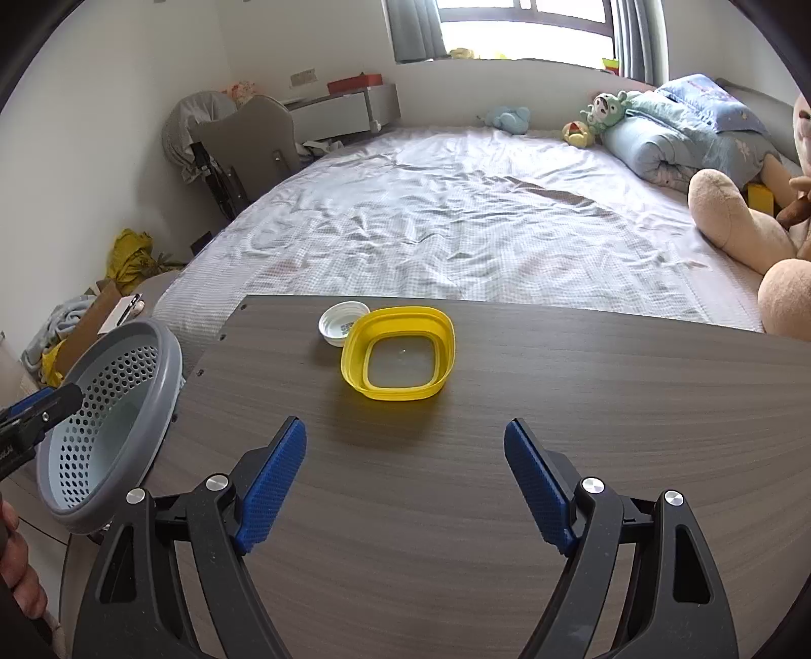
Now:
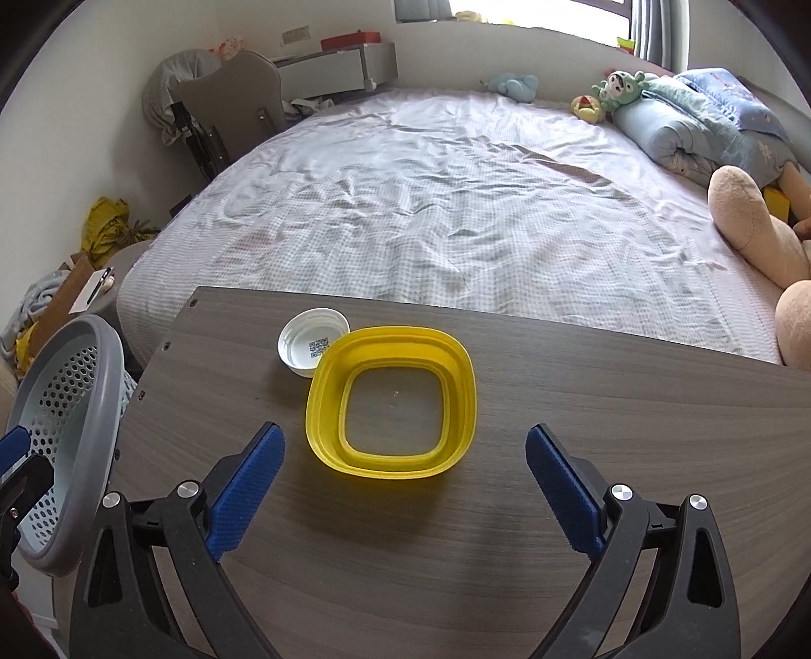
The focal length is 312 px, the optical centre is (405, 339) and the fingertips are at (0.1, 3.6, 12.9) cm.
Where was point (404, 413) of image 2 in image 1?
[408, 363]
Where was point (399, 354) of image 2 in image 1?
[405, 328]
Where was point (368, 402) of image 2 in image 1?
[383, 359]
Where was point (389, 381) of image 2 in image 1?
[398, 345]
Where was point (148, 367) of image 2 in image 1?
[205, 354]
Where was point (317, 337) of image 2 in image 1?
[346, 322]
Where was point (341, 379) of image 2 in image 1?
[364, 345]
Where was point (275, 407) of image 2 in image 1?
[316, 367]
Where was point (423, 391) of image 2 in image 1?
[421, 349]
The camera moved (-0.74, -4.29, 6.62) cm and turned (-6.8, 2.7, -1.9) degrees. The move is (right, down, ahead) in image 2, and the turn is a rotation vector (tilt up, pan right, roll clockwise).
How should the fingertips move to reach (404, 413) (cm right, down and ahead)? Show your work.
Same point in image 1: (408, 363)
Lens distortion: small
Without the rotation = (408, 363) rotated by (6.8, -2.7, 1.9) degrees = (393, 326)
Disparity in y = 326 - 413 = -87 px
Pixels from centre = 326 - 339 = -13 px
Depth = (focal length * move down - pixels from centre * move ahead) / disparity = (312 * (-4.29) - (-13) * 6.62) / (-87) = (-1338.48 - (-86.06)) / (-87) = -1252.42 / (-87) = 14.4 cm
Right of the camera = (x - centre x) * depth / focal length = (404 - 405) * 14.4 / 312 = 0.0 cm
Down from the camera = (y - centre y) * depth / focal length = (413 - 339) * 14.4 / 312 = 3.4 cm
From the fingertips = (right, down, depth) - fingertips = (0.0, 3.4, 14.4) - (0.1, 3.6, 12.9) = (-0.1, -0.2, 1.5) cm
Between the fingers? maybe
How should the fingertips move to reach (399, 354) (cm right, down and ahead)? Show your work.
Same point in image 1: (405, 328)
Lens distortion: small
Without the rotation = (405, 328) rotated by (6.8, -2.7, 1.9) degrees = (391, 290)
Disparity in y = 290 - 354 = -64 px
Pixels from centre = 290 - 339 = -49 px
Depth = (focal length * move down - pixels from centre * move ahead) / disparity = (312 * (-4.29) - (-49) * 6.62) / (-64) = (-1338.48 - (-324.38)) / (-64) = -1014.1 / (-64) = 15.8 cm
Right of the camera = (x - centre x) * depth / focal length = (399 - 405) * 15.8 / 312 = -0.3 cm
Down from the camera = (y - centre y) * depth / focal length = (354 - 339) * 15.8 / 312 = 0.8 cm
From the fingertips = (right, down, depth) - fingertips = (-0.3, 0.8, 15.8) - (0.1, 3.6, 12.9) = (-0.4, -2.8, 2.9) cm
Between the fingers? no
